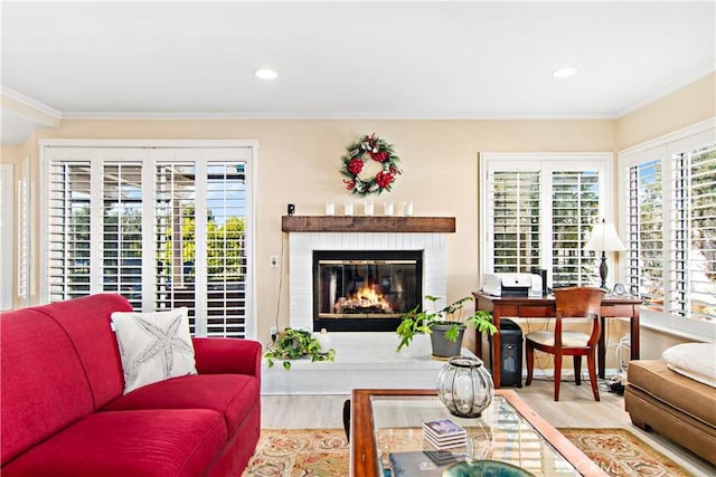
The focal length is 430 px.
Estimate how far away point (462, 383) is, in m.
1.89
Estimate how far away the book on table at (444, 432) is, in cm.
172.2
